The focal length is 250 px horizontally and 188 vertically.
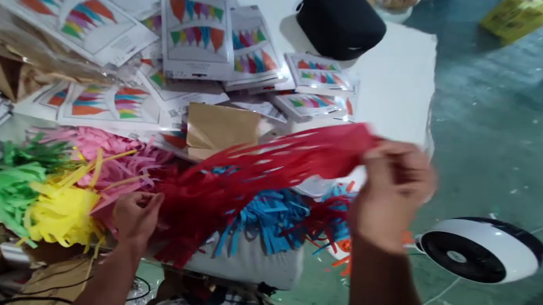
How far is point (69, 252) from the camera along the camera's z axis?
44.0 cm

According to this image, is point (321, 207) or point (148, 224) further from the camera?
point (321, 207)

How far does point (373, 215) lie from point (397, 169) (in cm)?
6.3

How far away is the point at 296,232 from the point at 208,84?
1.617 ft

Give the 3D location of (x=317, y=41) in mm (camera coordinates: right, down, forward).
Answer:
(124, -443, 908)

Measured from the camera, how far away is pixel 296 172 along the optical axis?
0.316 metres

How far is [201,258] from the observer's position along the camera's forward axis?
481mm

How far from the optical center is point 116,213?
0.349m

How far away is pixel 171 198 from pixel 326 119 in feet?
1.507

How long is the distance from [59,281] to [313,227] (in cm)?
65.4

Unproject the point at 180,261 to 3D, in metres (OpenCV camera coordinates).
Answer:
(-0.186, 0.301, 0.452)

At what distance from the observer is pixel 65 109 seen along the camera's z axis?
1.522 feet

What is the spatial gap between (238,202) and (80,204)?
306mm

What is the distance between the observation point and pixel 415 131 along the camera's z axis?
0.879 metres

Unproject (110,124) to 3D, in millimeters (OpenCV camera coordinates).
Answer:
(-344, -83, 493)

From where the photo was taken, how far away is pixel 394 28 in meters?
1.057

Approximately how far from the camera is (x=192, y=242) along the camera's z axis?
472 mm

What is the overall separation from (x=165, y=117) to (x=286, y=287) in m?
0.566

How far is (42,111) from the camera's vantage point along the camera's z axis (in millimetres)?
470

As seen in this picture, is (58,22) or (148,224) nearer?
(148,224)
